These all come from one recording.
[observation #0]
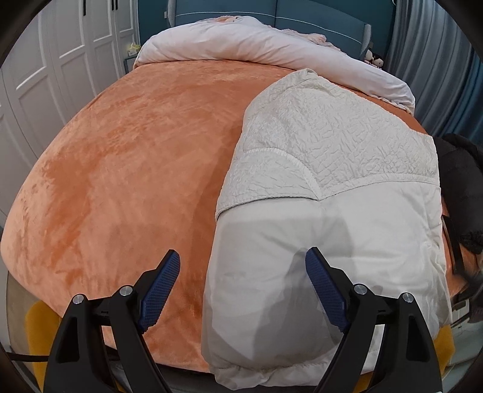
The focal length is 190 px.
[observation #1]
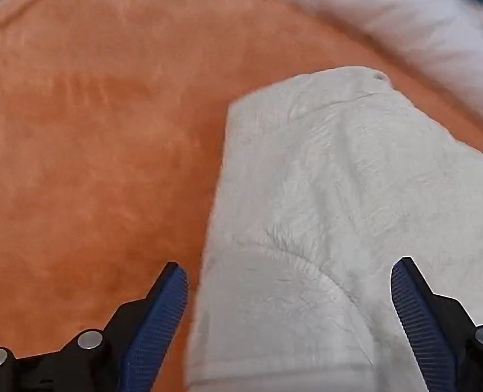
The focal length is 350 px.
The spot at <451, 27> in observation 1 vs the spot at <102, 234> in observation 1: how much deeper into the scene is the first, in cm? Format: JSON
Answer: {"answer_cm": 36.3}
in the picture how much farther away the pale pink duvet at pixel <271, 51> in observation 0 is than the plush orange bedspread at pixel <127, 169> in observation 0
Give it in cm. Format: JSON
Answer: {"answer_cm": 39.3}
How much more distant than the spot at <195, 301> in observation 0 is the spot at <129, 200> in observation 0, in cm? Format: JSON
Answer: {"answer_cm": 6.5}
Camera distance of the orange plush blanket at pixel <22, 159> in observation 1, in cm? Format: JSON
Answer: {"answer_cm": 26.6}
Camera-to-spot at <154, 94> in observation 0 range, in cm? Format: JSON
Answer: {"answer_cm": 46.0}
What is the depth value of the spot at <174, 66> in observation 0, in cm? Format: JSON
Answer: {"answer_cm": 67.0}
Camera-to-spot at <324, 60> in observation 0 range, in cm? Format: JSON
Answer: {"answer_cm": 64.0}
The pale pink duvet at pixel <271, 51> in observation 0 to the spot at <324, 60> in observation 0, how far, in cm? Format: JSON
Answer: {"answer_cm": 25.6}
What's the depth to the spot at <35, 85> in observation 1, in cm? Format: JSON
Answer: {"answer_cm": 31.7}
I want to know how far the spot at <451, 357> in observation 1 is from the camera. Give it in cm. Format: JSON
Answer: {"answer_cm": 6.5}
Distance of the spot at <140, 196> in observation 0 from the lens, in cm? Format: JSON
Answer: {"answer_cm": 24.6}
